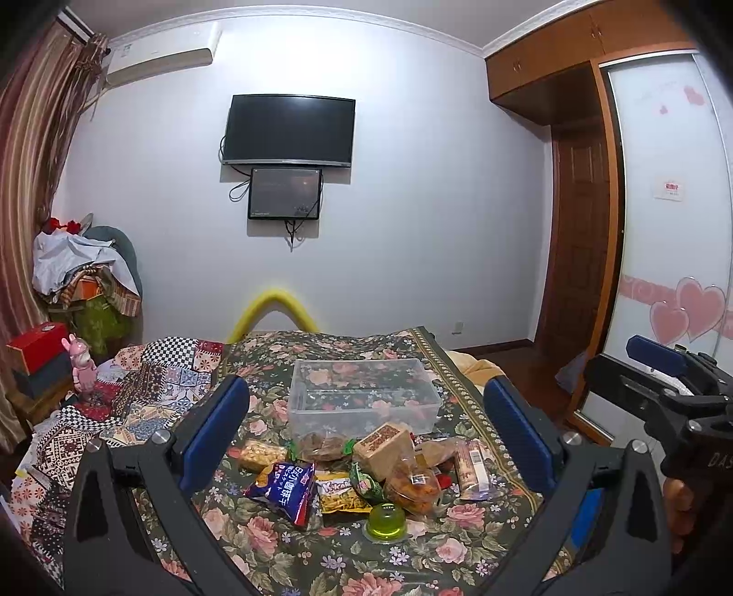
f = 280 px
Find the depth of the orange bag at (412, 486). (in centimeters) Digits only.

27.5

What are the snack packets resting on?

They are resting on a bed covered with a dark green floral cloth.

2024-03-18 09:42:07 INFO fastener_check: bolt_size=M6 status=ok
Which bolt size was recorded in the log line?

M6

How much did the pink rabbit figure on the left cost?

The photo doesn't show what it cost, so I can't tell.

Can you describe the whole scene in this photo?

A bedroom is seen between black and blue gripper jaws, with assorted packaged snacks and a clear plastic bin on a floral-covered bed. Two dark screens hang on the white wall behind, with an air conditioner up in the left corner. Curtains are on the left, and a sliding door decorated with pink hearts is on the right.

